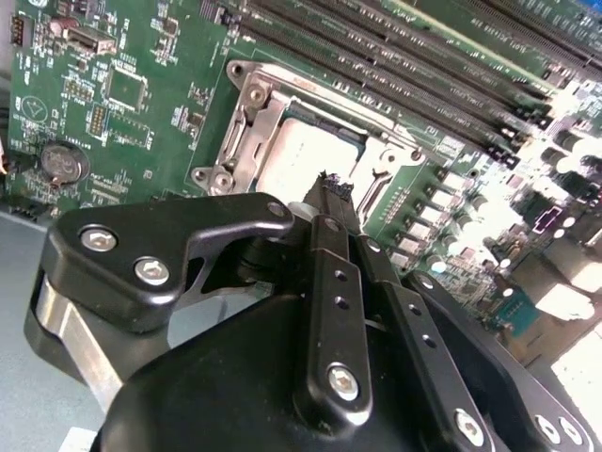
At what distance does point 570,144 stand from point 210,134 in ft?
0.57

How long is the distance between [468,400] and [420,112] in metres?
0.13

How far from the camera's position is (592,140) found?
17.8cm

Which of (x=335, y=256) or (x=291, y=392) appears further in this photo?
(x=335, y=256)

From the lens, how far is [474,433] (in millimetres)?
64

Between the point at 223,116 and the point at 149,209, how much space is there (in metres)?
0.10

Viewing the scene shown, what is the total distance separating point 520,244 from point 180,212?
193mm

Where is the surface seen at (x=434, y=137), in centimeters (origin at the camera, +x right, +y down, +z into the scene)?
(6.5, -4.2, 18.0)

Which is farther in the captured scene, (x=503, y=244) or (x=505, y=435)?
(x=503, y=244)

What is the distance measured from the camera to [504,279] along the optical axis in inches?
8.47

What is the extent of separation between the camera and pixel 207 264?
96 millimetres

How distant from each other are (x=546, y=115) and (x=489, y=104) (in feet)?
0.08

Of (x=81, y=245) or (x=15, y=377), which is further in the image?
(x=15, y=377)

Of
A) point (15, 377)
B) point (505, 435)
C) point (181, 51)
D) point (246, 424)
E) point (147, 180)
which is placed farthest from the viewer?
point (147, 180)

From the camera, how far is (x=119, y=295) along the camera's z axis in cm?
6.6

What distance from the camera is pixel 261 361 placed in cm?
6.9

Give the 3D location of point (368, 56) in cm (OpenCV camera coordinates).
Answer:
(2.9, -7.2, 16.0)

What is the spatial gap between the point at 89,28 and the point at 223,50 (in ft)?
0.18

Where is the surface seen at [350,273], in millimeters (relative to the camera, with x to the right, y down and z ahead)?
(13, 13, 97)

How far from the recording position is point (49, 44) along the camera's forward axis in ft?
0.54

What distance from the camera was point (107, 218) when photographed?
78 millimetres

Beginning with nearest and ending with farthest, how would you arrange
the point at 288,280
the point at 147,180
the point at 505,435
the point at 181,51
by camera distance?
the point at 505,435 < the point at 288,280 < the point at 181,51 < the point at 147,180

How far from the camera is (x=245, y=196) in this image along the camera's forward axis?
11.5 cm
